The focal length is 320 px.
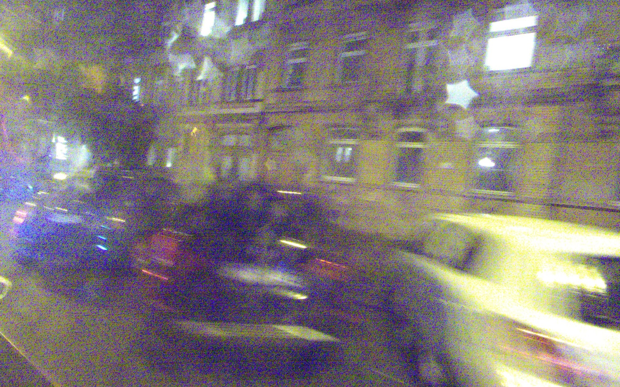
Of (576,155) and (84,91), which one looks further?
(84,91)

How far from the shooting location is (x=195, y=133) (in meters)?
17.6

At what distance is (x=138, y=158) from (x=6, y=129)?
25.1 m

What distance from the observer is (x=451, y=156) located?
34.6ft

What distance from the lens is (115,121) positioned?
654 inches

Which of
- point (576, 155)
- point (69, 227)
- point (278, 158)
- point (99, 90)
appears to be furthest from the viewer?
point (99, 90)

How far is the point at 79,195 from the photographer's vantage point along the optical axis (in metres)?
4.28

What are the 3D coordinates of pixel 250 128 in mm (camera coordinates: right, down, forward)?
(-2903, -3345, 15094)

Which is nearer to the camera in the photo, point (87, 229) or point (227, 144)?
point (87, 229)

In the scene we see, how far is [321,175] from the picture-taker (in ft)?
43.4

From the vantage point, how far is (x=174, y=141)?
61.1 feet

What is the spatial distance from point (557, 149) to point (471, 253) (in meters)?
8.53

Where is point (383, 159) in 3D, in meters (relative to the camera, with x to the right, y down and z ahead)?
(2.65, -1.50, 11.74)

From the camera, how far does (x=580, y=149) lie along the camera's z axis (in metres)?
8.73

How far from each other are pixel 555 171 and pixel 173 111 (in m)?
18.0

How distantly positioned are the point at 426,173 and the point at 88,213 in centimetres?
963

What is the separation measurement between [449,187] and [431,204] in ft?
2.55

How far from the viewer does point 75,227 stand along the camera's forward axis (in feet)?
13.8

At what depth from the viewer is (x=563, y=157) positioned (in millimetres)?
8919

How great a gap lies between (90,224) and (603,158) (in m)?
11.6

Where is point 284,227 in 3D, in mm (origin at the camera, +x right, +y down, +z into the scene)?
(-216, 192, 2534)

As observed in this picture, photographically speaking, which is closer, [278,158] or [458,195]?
[458,195]

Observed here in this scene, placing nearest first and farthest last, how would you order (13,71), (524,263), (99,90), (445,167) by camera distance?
(524,263) → (445,167) → (99,90) → (13,71)
